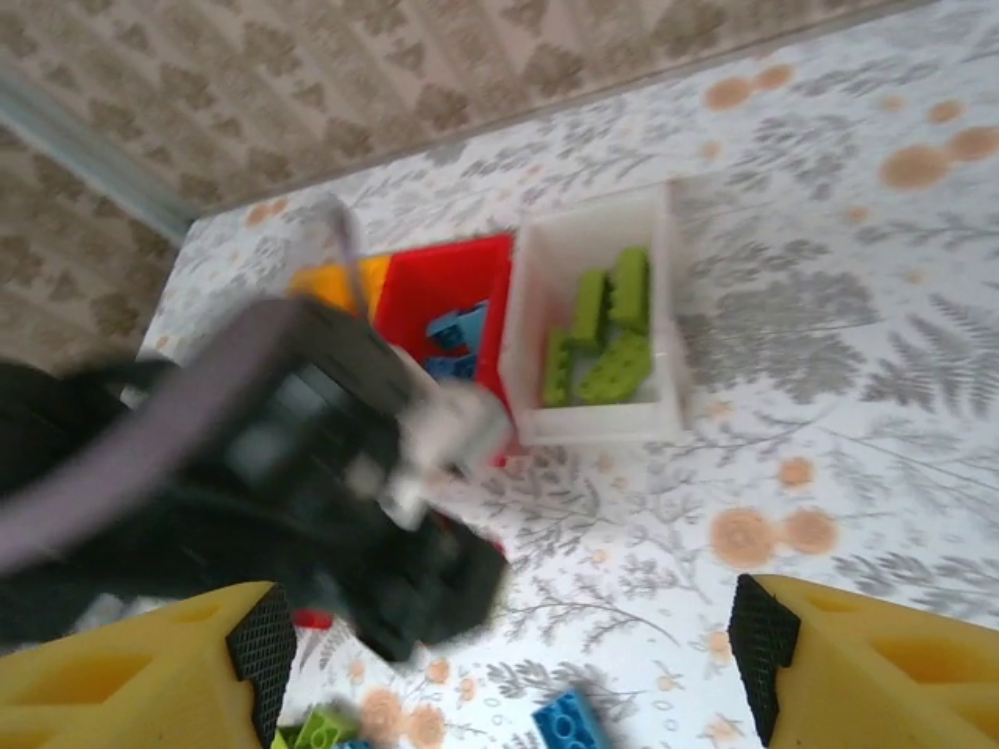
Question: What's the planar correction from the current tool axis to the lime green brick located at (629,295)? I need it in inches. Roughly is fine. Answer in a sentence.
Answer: To line the gripper up with the lime green brick located at (629,295) in its own frame, it should move 4 inches to the right and 3 inches down.

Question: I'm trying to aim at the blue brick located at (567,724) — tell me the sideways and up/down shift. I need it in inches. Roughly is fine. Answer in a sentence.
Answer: You point straight at the blue brick located at (567,724) after moving 2 inches to the right and 11 inches down.

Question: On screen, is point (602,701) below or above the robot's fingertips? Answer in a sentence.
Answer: Point (602,701) appears below the robot's fingertips in the image.

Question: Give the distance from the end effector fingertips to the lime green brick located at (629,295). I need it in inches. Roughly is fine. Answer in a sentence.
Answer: The separation between the fingertips and the lime green brick located at (629,295) measures 16 inches.

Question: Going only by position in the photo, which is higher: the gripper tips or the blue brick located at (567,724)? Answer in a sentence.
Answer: In the photo, the gripper tips appear higher than the blue brick located at (567,724).

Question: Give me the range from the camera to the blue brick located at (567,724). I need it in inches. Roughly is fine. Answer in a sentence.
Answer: The image puts the blue brick located at (567,724) at a depth of 15 inches.

